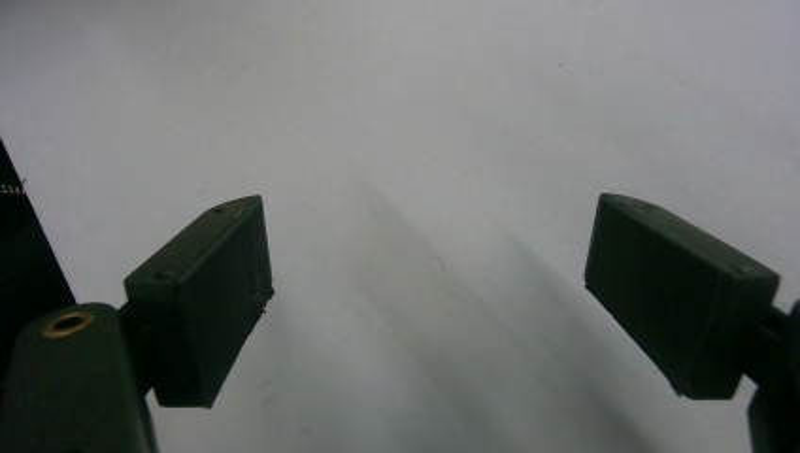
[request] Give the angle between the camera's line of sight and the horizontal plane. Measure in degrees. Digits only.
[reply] 65
